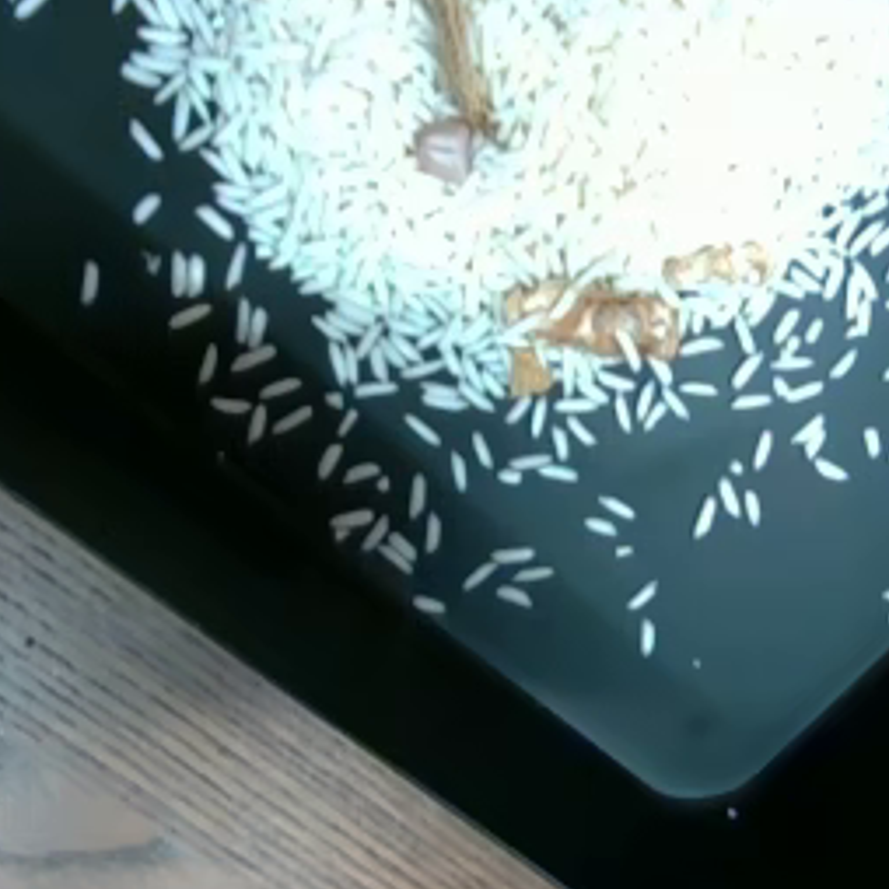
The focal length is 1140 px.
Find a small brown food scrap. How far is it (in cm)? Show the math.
Location: (603, 316)
Endpoints: (502, 306), (678, 333)
Apparent span = √((678 - 502)² + (333 - 306)²) = 178 px
True span ≈ 2.9 cm
Distance = focal length × true span / apparent span = 1140 × 2.9 / 178 = 18.6 cm
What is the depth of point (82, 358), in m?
0.178
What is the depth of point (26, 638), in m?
0.199
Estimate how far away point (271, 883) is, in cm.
22.1
